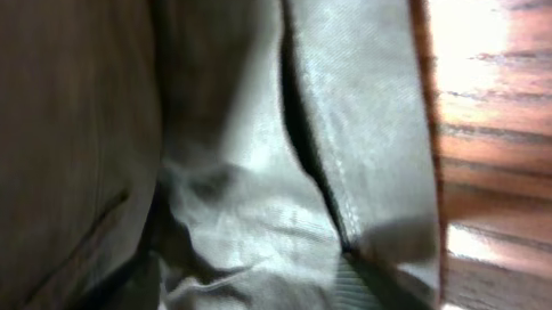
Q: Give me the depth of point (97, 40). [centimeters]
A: Somewhere near 8.6 centimeters.
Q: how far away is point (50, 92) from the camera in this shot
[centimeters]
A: Around 7.6 centimeters.
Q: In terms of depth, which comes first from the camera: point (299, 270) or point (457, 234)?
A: Point (457, 234), by the look of it.
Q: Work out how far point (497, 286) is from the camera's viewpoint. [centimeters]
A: About 8.6 centimeters.
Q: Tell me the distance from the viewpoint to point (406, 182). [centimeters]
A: 8.6 centimeters.
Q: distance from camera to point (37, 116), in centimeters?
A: Roughly 7.4 centimeters from the viewpoint.
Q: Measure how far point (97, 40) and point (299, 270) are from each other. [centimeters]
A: Best guess: 8.3 centimeters.
